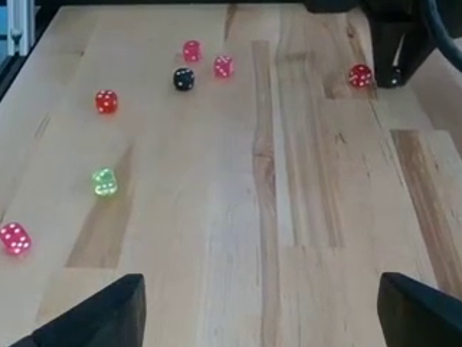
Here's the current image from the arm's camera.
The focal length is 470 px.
Along the tool's pointing axis, how far past the tip is the red die located at (x=12, y=233)?
A: 77 mm
B: 155 mm
B
Relative to the gripper, how far over to the left or right is the red die located at (x=12, y=233)?
A: right 137 mm
B: left 137 mm
B
